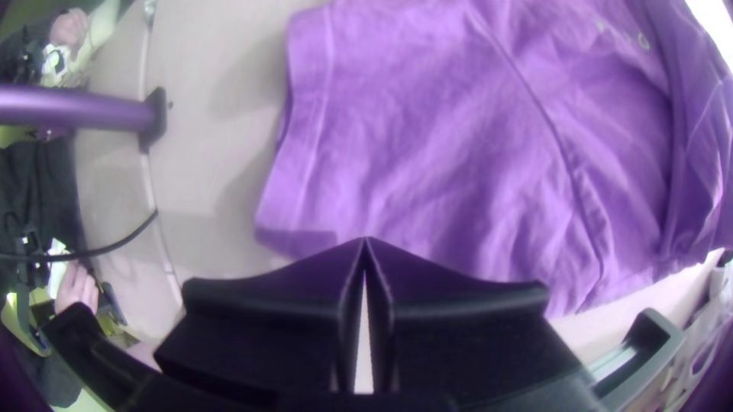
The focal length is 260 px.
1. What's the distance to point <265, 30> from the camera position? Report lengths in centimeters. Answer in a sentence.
Point <265, 30> lies at roughly 14.3 centimeters from the camera.
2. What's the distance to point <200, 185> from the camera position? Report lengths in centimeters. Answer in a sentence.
Point <200, 185> lies at roughly 15.9 centimeters from the camera.
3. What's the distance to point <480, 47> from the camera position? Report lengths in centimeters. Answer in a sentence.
Point <480, 47> lies at roughly 11.5 centimeters from the camera.
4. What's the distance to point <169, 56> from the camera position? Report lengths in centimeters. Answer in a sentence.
Point <169, 56> lies at roughly 16.9 centimeters from the camera.
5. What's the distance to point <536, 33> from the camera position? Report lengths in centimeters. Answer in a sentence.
Point <536, 33> lies at roughly 10.5 centimeters from the camera.
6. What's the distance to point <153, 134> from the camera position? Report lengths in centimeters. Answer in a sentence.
Point <153, 134> lies at roughly 16.8 centimeters from the camera.
